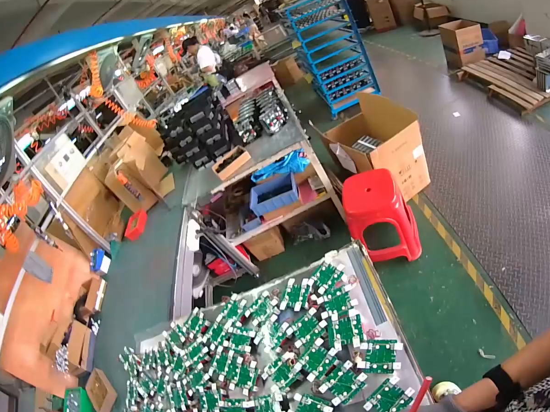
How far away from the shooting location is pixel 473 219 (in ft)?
4.647

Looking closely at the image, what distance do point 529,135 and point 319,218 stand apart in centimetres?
189.1

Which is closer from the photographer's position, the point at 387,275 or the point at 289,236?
the point at 387,275

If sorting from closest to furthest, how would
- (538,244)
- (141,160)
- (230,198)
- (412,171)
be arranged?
(538,244) → (412,171) → (141,160) → (230,198)

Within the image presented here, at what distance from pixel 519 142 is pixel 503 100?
713mm

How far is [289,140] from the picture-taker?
1.665m

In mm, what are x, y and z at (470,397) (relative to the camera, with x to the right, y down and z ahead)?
(228, 242, 224)

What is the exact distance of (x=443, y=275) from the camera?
4.319ft

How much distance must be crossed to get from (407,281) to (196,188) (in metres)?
1.355

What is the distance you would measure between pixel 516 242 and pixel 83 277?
110.35 inches

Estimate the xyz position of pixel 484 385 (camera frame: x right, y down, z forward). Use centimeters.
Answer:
(25.0, 23.2, 22.6)

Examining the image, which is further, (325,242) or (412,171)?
(325,242)

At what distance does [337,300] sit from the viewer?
2.328 ft

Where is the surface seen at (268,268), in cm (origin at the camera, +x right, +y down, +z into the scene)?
(-5.6, 46.7, 209.9)

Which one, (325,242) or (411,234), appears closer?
(411,234)

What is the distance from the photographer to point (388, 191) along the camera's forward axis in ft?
4.348

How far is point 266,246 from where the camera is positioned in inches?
78.01

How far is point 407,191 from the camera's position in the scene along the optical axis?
1752 mm

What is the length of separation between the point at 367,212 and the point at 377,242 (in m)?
0.422

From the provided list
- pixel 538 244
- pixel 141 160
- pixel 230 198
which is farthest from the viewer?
pixel 230 198

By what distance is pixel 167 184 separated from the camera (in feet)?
6.547

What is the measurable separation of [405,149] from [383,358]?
4.398 ft

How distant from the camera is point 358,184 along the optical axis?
1402 millimetres
